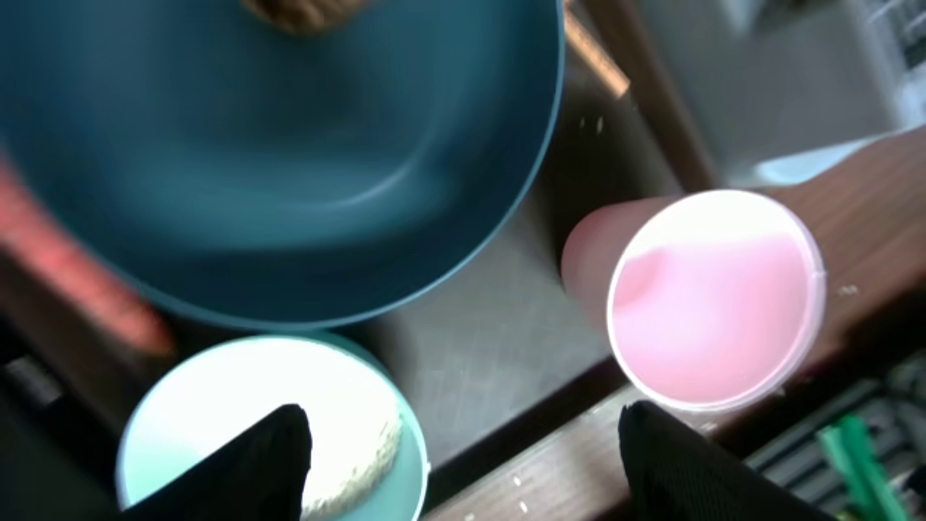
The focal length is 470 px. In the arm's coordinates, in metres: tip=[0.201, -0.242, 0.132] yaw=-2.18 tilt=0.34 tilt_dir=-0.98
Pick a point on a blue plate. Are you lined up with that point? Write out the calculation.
Blue plate: pixel (284, 172)
Where the gripper would land: (428, 290)
Gap right in the image: about -0.066 m
Gap up in the image: about 0.055 m
Image right, in the arm's axes = (cos(yaw), sin(yaw)) = (cos(-2.18), sin(-2.18)) = (-0.572, -0.820)
Image up, in the arm's axes = (-sin(yaw), cos(yaw)) = (0.820, -0.572)
Move = gap right * image right + gap up * image up = -0.066 * (-0.572, -0.820) + 0.055 * (0.820, -0.572) = (0.083, 0.023) m
Goal = tip + move = (0.201, -0.242) + (0.083, 0.023) = (0.284, -0.219) m
Length of the move = sqrt(0.083^2 + 0.023^2) = 0.086 m
Lined up (within 0.02 m)? 0.086 >= 0.02, so no
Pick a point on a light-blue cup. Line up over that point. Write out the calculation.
Light-blue cup: pixel (155, 458)
Where the gripper would land: (428, 290)
Gap right in the image: about -0.114 m
Gap up in the image: about -0.062 m
Image right, in the arm's axes = (cos(yaw), sin(yaw)) = (cos(-2.18), sin(-2.18)) = (-0.572, -0.820)
Image up, in the arm's axes = (-sin(yaw), cos(yaw)) = (0.820, -0.572)
Move = gap right * image right + gap up * image up = -0.114 * (-0.572, -0.820) + (-0.062) * (0.820, -0.572) = (0.014, 0.129) m
Goal = tip + move = (0.201, -0.242) + (0.014, 0.129) = (0.215, -0.113) m
Length of the move = sqrt(0.014^2 + 0.129^2) = 0.130 m
Lined up to begin with (within 0.02 m)? 0.130 >= 0.02, so no
